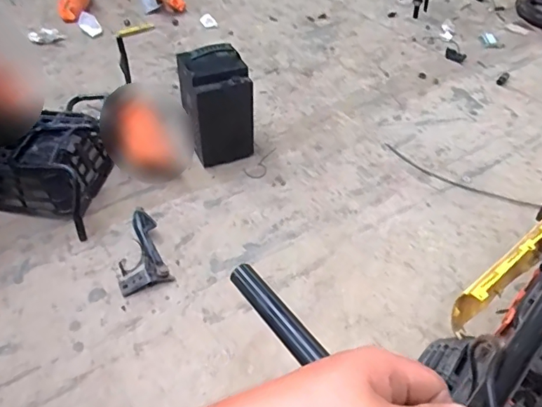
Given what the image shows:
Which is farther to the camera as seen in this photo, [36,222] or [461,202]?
[461,202]

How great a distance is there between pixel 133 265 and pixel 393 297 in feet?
1.976

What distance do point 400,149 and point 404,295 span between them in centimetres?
52.8

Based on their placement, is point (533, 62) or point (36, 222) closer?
point (36, 222)

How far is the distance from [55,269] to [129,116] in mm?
696

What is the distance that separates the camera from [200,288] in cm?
108.6

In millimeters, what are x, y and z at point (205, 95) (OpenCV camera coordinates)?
(-171, -284, 1264)

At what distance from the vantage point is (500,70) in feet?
6.278

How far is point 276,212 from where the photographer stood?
1258 millimetres

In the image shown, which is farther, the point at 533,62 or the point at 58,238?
the point at 533,62

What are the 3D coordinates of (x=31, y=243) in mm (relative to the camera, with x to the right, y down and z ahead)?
(-556, 94, 1119)

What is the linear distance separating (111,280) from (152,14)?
4.823ft

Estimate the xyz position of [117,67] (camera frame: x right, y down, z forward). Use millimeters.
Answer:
(-508, -452, 1594)

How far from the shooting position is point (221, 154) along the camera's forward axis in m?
1.373

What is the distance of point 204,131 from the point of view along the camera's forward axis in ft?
4.331

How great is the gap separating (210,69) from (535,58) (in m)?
1.451

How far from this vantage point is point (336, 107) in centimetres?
163.0

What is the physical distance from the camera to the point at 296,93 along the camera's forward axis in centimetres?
169.1

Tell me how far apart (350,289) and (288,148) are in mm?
530

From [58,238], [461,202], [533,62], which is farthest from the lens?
[533,62]

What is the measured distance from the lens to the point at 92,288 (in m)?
1.041

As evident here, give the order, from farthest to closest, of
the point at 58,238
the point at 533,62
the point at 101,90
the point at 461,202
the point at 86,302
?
the point at 533,62 > the point at 101,90 > the point at 461,202 > the point at 58,238 > the point at 86,302

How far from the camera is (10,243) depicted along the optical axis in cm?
111.5
